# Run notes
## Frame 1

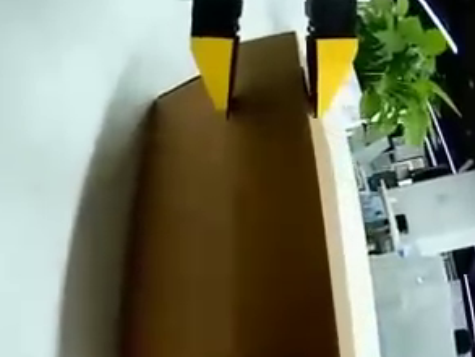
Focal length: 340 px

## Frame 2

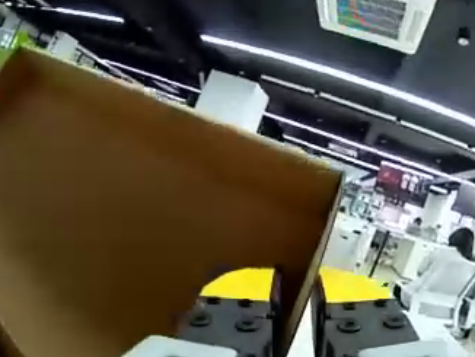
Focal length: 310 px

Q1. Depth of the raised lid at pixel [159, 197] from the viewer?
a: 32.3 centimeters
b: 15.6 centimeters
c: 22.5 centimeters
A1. b

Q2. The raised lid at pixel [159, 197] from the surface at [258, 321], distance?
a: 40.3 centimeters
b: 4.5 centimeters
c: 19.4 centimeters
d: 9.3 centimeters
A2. d

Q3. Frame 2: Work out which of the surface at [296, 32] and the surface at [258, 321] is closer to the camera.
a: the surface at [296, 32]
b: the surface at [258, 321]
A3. b

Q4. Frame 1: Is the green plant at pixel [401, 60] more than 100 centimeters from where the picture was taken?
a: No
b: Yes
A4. a

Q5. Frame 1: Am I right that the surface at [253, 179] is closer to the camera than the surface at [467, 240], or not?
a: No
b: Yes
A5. b

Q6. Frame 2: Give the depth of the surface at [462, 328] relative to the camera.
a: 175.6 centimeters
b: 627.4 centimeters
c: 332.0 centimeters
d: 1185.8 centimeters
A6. a

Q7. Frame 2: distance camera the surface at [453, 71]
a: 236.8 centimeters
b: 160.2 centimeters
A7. a

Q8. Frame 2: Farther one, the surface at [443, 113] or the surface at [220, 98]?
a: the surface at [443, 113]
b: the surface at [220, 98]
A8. b

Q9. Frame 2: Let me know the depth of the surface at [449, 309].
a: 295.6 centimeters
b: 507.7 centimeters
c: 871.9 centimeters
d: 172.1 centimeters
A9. d

